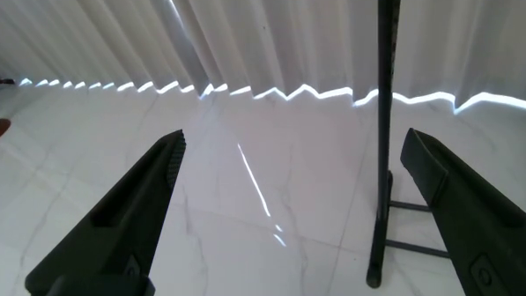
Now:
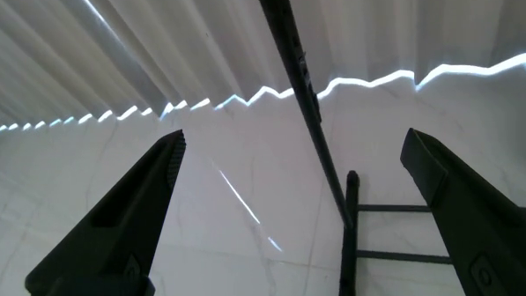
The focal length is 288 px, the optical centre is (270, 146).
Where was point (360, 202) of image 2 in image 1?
[393, 199]
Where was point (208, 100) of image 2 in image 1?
[249, 88]
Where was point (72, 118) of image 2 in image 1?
[112, 84]
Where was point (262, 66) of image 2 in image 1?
[308, 66]
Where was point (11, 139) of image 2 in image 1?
[49, 95]
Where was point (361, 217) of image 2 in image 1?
[392, 212]
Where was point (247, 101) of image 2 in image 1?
[286, 96]
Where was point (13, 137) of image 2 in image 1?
[52, 93]
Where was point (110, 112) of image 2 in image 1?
[151, 84]
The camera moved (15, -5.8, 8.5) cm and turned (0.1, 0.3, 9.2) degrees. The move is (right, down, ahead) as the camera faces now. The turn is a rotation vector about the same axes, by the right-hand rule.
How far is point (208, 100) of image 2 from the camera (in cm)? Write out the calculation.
Match in image 1: (249, 88)
Lens distortion: small
Without the rotation = (249, 88) rotated by (-0.1, -0.3, -9.2) degrees = (239, 93)
Shift in x = 239 - 208 = 31 px
Pixels from centre = 239 - 270 = -31 px
Depth = (focal length × move right - pixels from centre × move ahead) / shift = (288 × 15 - (-31) × 8.5) / 31 = (4320 - (-263.5)) / 31 = 4583.5 / 31 = 147.9 cm
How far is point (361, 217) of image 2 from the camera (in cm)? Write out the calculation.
Match in image 1: (392, 212)
Lens distortion: small
Without the rotation = (392, 212) rotated by (-0.1, -0.3, -9.2) degrees = (399, 192)
Shift in x = 399 - 361 = 38 px
Pixels from centre = 399 - 270 = 129 px
Depth = (focal length × move right - pixels from centre × move ahead) / shift = (288 × 15 - 129 × 8.5) / 38 = (4320 - 1096.5) / 38 = 3223.5 / 38 = 84.8 cm
